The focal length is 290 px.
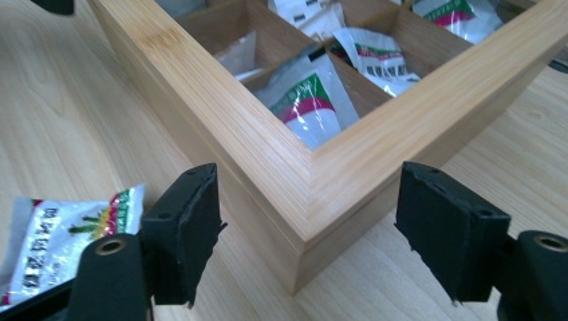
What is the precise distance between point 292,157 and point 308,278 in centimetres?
7.7

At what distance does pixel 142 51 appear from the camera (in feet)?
0.43

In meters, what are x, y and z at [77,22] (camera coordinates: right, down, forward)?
(-0.216, -0.145, 0.302)

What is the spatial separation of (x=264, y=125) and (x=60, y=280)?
14.4 cm

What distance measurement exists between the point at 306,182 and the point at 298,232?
0.02m

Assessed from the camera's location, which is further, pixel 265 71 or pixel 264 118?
pixel 265 71

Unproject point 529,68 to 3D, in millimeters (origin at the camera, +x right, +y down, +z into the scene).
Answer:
(134, -50, 157)

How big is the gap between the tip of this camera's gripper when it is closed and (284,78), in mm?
58

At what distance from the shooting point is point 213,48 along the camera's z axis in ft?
0.64

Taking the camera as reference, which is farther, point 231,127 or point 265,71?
point 265,71

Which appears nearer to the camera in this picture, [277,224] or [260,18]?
[277,224]

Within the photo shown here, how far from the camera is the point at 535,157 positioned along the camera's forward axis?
0.21 meters

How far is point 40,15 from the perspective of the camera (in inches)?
12.13

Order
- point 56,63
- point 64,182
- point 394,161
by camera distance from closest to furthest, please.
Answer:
point 394,161, point 64,182, point 56,63

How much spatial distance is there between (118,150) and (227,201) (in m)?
0.10

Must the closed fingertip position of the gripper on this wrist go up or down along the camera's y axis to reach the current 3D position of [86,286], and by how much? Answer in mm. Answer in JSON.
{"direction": "down", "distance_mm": 16}

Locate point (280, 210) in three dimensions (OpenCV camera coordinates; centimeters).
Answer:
(-0.1, 1.6, 9.5)

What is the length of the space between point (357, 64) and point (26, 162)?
23.2cm

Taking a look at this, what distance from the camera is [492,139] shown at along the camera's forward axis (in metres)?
0.22

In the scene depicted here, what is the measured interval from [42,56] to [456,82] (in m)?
0.34

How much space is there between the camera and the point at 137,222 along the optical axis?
0.16m

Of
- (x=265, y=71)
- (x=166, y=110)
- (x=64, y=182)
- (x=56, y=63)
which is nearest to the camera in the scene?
(x=265, y=71)

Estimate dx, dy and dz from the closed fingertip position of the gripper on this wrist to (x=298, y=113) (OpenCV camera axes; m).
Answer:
(-0.001, -0.031, 0.039)

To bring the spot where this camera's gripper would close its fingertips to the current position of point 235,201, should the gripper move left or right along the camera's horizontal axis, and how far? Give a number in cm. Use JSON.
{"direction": "left", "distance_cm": 3.3}

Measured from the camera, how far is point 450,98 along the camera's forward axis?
12.9 centimetres

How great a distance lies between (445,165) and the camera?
0.20 metres

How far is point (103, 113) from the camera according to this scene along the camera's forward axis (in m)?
0.23
